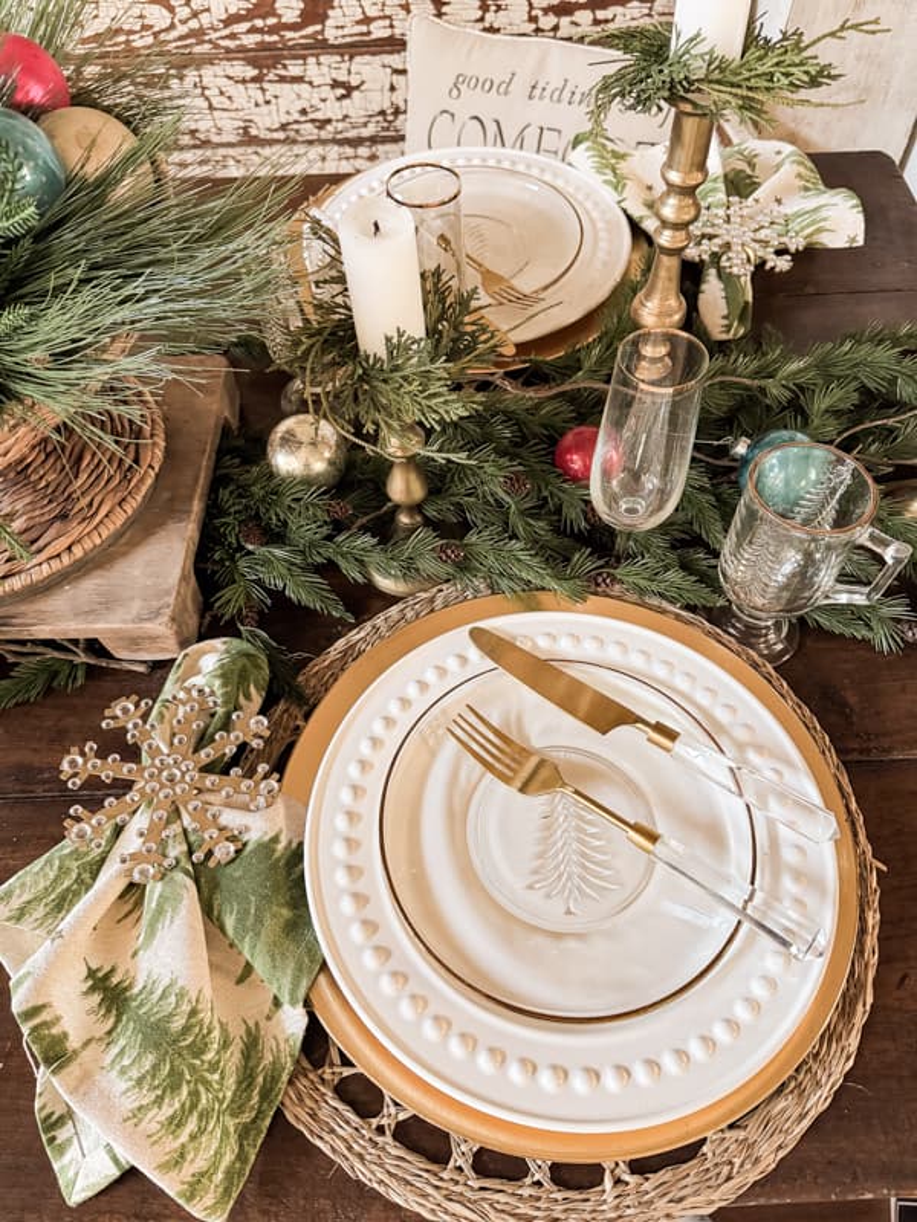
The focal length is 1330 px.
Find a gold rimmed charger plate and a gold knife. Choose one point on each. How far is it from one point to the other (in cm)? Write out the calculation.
Gold rimmed charger plate: at (535, 1135), depth: about 64.0 cm
Gold knife: at (656, 735), depth: about 74.0 cm
Difference in the image plane: about 19.8 cm
Depth difference = 74.0 - 64.0 = 10.0 cm
Total distance = sqrt(difference in the image plane^2 + depth difference^2) = sqrt(19.8^2 + 10.0^2) = 22.2 cm
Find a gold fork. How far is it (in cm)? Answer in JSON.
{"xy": [642, 836], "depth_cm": 70.6}
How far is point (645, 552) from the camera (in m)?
0.843
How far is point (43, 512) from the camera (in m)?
0.767
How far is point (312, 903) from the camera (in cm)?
69.1
